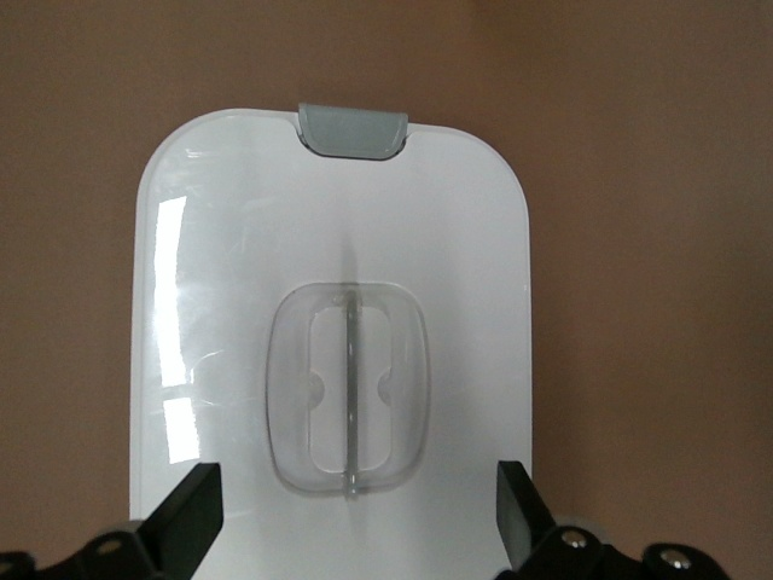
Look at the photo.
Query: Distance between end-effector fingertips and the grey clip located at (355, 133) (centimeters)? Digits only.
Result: 19
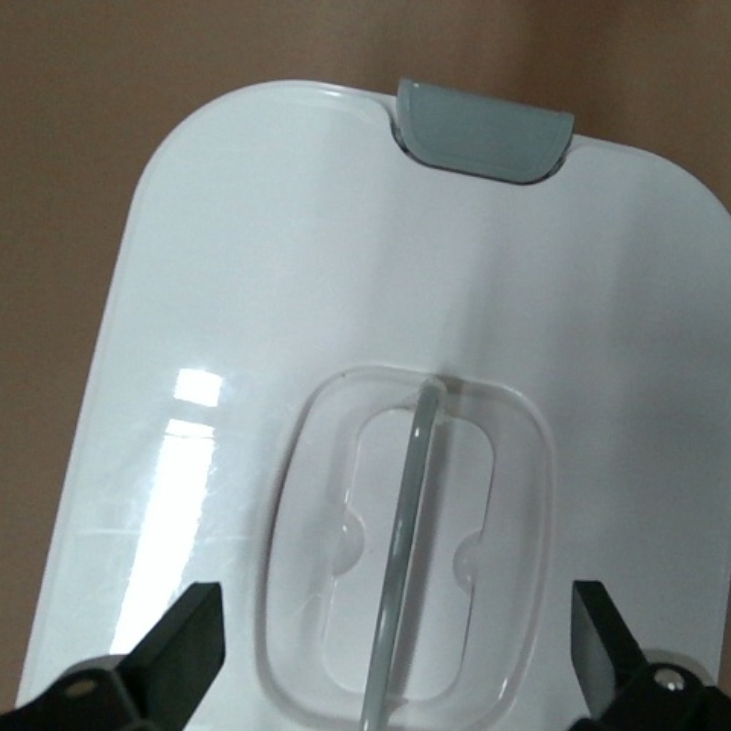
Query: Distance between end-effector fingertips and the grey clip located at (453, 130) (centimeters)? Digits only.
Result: 19
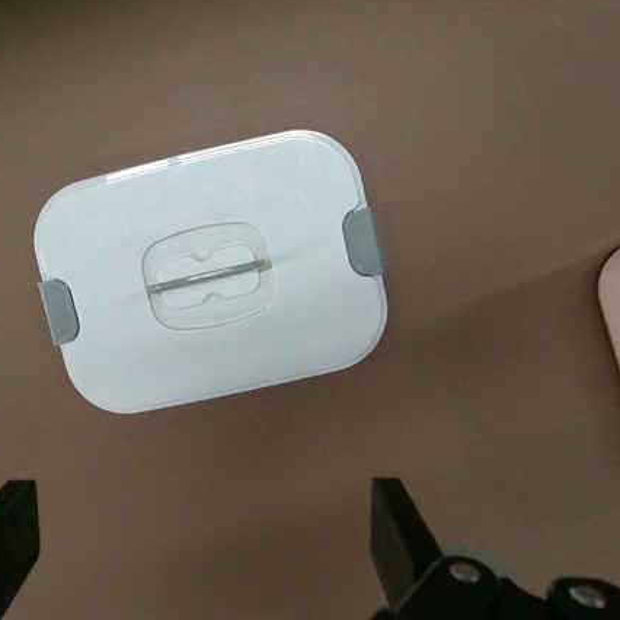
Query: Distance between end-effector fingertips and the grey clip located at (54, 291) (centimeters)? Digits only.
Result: 43
